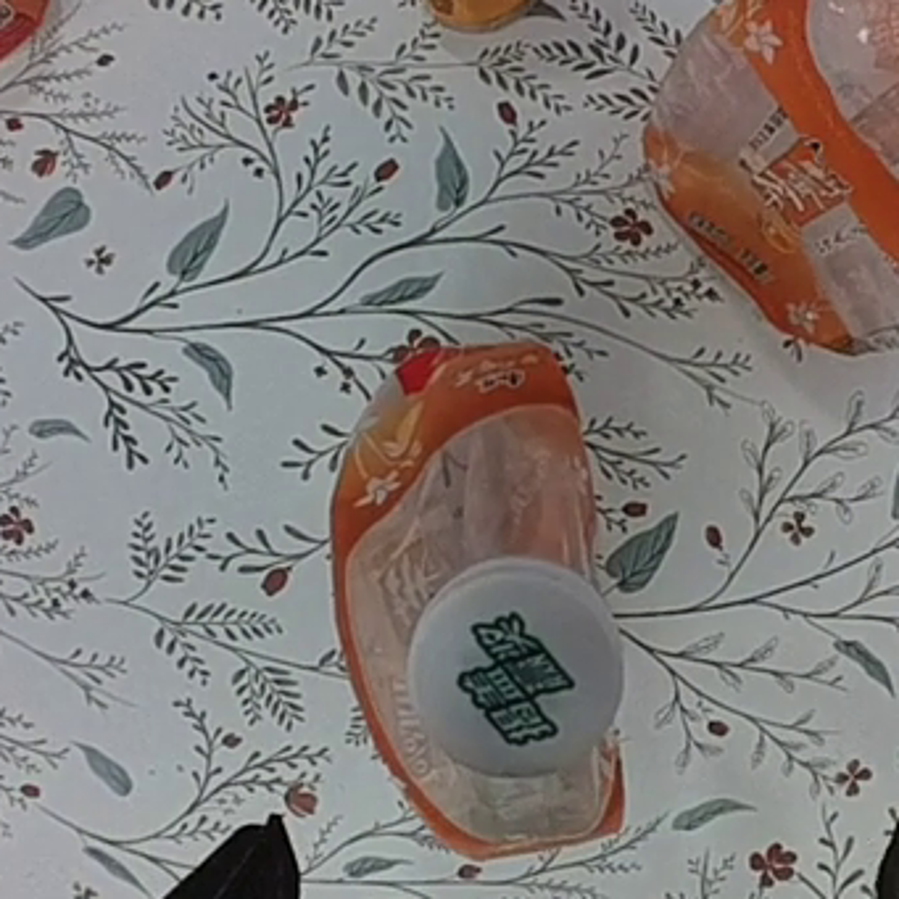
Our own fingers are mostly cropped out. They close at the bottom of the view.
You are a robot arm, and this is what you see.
### in gripper-cam coordinates, is the bottle at <863, 141> an up move or a down move?
up

### Which way is the cap at <515, 660> from the fingertips, left or right, and how far? Measure in m. Leave out the unit. Count right as positive.
-0.009

### What's the approach distance from the fingertips to the cap at <515, 660>? Measure in m. Leave out the unit.
0.028

### How far above or below the gripper's pointing line is the cap at <515, 660> in the wrist camera image? Measure in m. Leave out the unit. Positive means up.
0.009

### The bottle at <863, 141> — depth? Measure in m. Leave out the unit.
0.188

### how far left or right do the fingers have to go to be in line with the bottle at <863, 141>
Measure in m. Leave out the unit. Positive means right.
0.064

